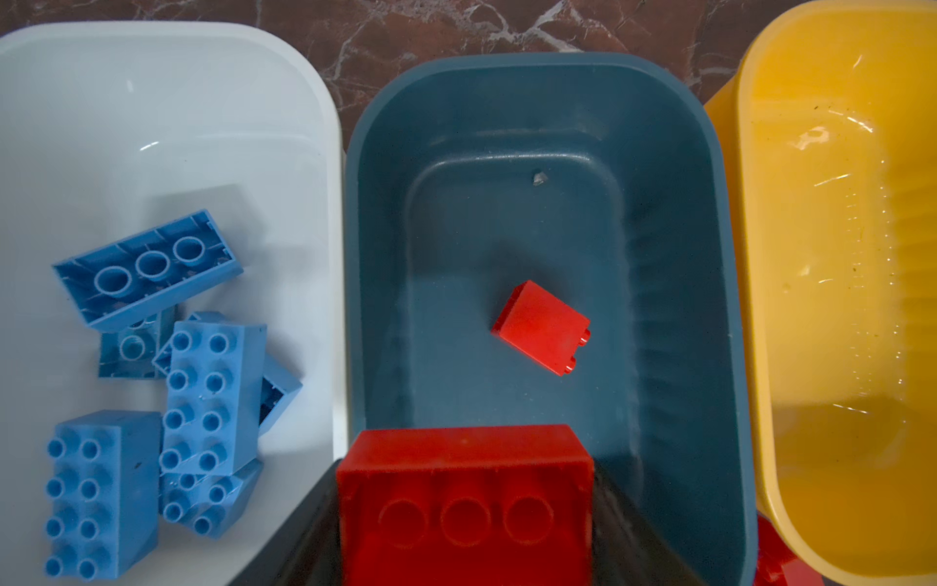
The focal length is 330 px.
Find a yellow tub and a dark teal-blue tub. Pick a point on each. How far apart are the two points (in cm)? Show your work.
Yellow tub: pixel (824, 115), depth ≈ 21.0 cm
Dark teal-blue tub: pixel (541, 167), depth ≈ 20.3 cm
Gap in the image plane ≈ 18.7 cm
Depth gap = 21.0 - 20.3 = 0.7 cm
Distance = √(gap in the image plane² + depth gap²) = √(18.7² + 0.7²) = 18.7 cm
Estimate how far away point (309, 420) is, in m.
0.19
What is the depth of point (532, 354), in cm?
16.6
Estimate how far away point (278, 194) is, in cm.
19.6
